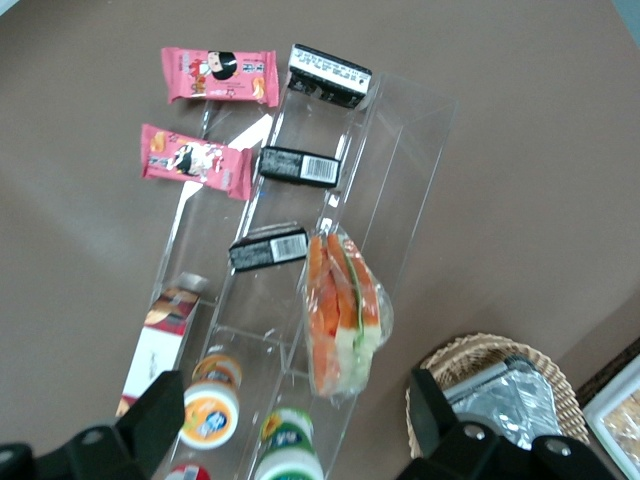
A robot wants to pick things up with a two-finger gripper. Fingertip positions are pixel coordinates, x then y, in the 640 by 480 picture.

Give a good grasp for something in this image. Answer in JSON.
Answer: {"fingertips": [[315, 111], [340, 53]]}

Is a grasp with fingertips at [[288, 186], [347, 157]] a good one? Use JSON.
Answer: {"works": false, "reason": "finger_hits_object"}

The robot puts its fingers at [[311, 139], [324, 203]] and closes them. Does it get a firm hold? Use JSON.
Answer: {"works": true}

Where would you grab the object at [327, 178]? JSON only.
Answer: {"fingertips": [[294, 194], [303, 142]]}

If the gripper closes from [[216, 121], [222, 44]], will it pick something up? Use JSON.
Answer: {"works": true}

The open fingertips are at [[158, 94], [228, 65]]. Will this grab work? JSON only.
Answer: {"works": false, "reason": "finger_hits_object"}

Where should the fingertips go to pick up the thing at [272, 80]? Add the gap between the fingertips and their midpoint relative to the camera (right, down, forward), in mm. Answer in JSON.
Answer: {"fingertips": [[214, 42], [228, 123]], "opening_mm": 89, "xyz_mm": [-116, -177, 432]}

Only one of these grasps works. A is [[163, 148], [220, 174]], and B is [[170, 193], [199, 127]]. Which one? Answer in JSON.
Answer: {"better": "B", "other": "too_narrow"}

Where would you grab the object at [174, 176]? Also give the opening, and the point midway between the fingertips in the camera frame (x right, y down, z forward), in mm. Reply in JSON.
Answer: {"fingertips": [[194, 191], [205, 133]], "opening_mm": 68, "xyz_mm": [-142, -89, 440]}

